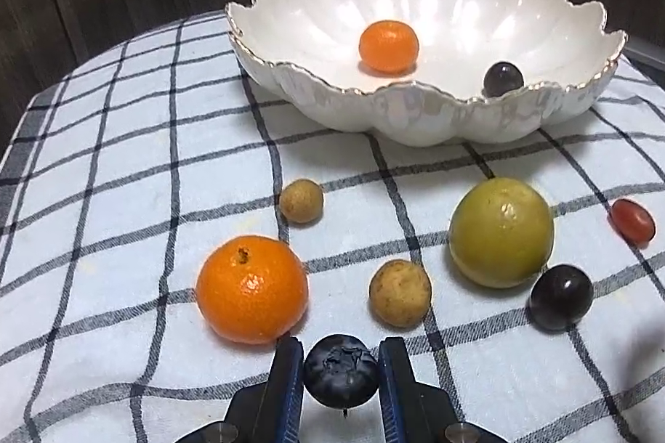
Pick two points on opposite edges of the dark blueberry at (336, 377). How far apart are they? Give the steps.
True size ~ 2.0 cm
Endpoints: (315, 399), (367, 347)
Size in pixels = sqrt((367 - 315)**2 + (399 - 347)**2) = 74 px
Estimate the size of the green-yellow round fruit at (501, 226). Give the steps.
True size ~ 4.8 cm
Endpoints: (501, 177), (501, 289)
Size in pixels = 289 - 177 = 112 px
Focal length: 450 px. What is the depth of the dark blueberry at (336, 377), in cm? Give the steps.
Depth = focal length * true size / size in pixels = 450 * 2.0 / 74 = 12.2 cm
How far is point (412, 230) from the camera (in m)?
0.224
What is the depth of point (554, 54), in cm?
30.9
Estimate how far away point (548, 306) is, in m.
0.169
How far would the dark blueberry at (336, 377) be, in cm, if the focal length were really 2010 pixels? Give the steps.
Depth = focal length * true size / size in pixels = 2010 * 2.0 / 74 = 54.3 cm
